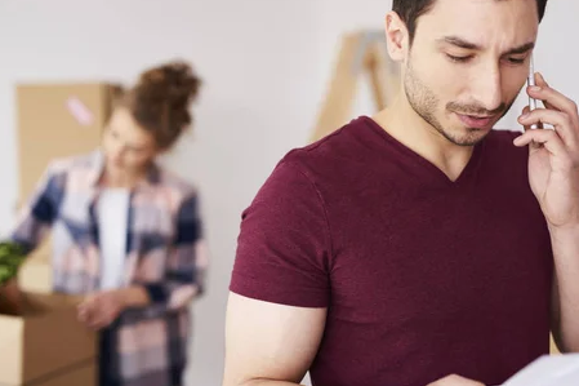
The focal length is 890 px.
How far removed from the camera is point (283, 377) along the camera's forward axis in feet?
3.57

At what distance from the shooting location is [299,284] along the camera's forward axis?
3.53 feet

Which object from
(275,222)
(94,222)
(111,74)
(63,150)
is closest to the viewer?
(275,222)

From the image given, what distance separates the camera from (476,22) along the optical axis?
1.09 m

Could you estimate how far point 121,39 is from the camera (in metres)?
3.69

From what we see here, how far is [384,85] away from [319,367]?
1611mm

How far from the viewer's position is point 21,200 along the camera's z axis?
3.11 m

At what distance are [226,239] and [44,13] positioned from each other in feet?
3.95

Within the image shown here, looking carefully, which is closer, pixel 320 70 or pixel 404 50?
pixel 404 50

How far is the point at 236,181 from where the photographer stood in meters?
3.91

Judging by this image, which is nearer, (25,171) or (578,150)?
(578,150)

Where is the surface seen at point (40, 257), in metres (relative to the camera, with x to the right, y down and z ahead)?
(-0.85, 0.22, 3.05)

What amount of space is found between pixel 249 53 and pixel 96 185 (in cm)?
156

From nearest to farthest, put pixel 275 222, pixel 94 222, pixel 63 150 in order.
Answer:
pixel 275 222 < pixel 94 222 < pixel 63 150

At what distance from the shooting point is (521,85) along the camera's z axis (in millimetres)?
1158

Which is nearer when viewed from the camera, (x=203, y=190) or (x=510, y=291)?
(x=510, y=291)

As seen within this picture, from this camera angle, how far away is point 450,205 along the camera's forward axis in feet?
3.90

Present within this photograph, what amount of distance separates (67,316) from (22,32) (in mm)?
1676

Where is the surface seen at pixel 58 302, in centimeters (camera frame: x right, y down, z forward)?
(-61, 29, 239)

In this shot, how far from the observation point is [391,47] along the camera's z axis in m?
1.20

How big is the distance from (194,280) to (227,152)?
4.36 ft

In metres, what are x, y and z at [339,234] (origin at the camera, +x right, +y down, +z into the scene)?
(0.06, 0.05, 1.11)

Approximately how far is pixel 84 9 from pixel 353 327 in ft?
9.19
